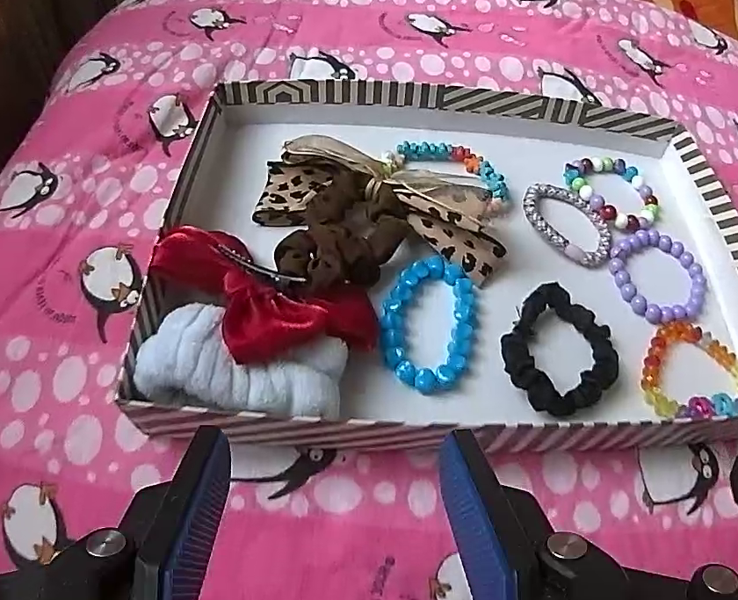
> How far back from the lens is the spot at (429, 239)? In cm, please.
27.8 centimetres.
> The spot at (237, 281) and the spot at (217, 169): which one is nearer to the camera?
The spot at (237, 281).
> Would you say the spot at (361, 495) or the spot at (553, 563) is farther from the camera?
The spot at (361, 495).
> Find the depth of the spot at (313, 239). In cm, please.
25.8 centimetres.
